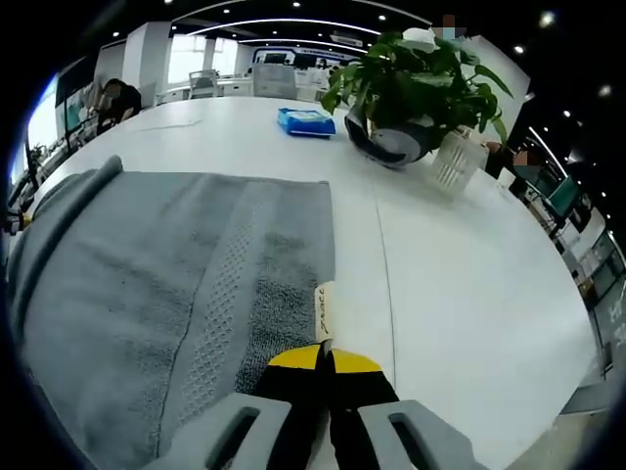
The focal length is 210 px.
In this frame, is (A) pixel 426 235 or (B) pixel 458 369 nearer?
(B) pixel 458 369

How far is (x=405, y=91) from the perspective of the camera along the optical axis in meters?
0.230

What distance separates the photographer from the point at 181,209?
16.9 cm

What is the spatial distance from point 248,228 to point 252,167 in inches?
5.30

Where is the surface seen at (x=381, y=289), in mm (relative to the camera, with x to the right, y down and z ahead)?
(49, 31, 160)

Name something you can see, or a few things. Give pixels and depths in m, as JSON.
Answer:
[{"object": "table", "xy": [469, 294], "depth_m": 0.175}, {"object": "potted plant", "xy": [411, 88], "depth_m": 0.218}, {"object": "small white label", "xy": [324, 311], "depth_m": 0.128}, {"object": "blue packet", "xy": [306, 121], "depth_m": 0.374}]

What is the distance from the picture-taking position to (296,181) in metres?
0.227

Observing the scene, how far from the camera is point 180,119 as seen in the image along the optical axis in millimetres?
434

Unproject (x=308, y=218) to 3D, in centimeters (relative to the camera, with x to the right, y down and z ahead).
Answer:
(-1.1, -2.9, 18.6)

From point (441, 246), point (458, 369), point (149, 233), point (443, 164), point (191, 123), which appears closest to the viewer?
point (458, 369)

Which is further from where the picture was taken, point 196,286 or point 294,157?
point 294,157

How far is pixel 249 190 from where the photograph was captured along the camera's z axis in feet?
0.659

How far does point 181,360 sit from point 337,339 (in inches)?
3.96

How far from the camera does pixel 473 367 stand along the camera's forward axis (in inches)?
4.66

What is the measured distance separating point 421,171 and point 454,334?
37.1cm

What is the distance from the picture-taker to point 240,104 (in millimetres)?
630

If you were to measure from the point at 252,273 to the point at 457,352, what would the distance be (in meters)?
0.174

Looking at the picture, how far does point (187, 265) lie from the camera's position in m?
0.131
